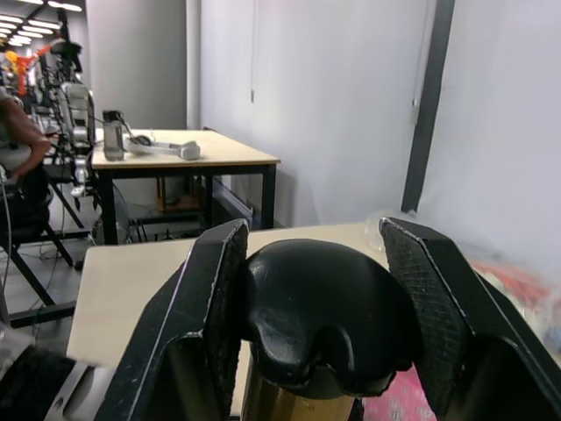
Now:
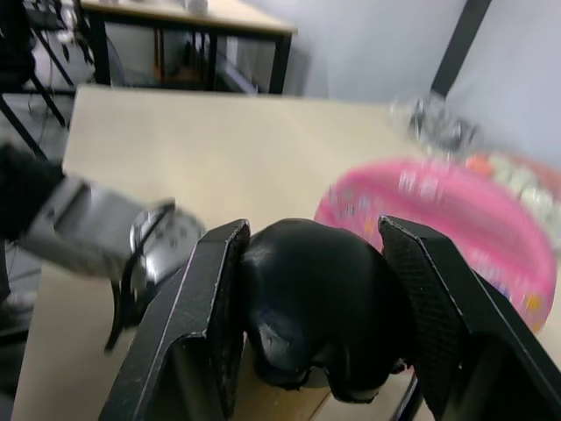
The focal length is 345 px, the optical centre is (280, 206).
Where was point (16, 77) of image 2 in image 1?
[31, 230]
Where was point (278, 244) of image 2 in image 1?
on the gripper
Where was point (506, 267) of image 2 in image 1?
hidden
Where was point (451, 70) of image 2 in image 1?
[416, 185]
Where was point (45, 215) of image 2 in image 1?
[55, 401]
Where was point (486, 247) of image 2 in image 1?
hidden
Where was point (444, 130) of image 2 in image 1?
hidden
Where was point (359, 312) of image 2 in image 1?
on the gripper
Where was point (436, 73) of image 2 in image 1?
[405, 187]
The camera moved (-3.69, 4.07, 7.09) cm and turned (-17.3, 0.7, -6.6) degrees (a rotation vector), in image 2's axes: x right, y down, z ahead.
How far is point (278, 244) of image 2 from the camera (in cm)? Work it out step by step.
In image 1: it moves with the camera, so can't triangulate
Estimated depth: about 7.8 cm
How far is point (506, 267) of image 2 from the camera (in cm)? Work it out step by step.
In image 1: hidden, so can't triangulate
Estimated depth: about 21.1 cm
